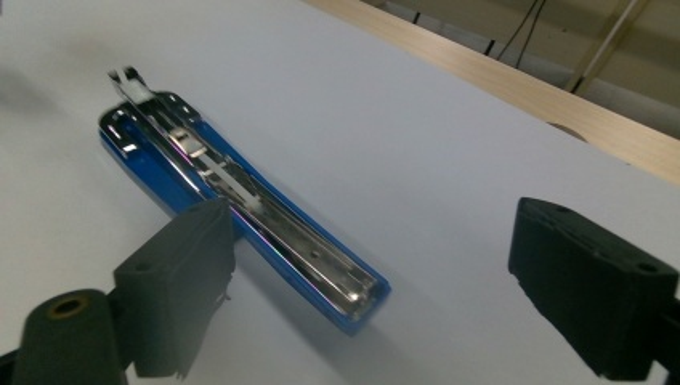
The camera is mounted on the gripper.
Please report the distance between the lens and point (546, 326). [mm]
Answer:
166mm
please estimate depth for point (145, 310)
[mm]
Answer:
63mm
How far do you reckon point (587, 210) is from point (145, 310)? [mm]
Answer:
244mm
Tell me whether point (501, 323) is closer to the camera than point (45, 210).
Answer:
Yes
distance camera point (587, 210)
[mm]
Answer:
216mm
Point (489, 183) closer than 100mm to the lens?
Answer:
No
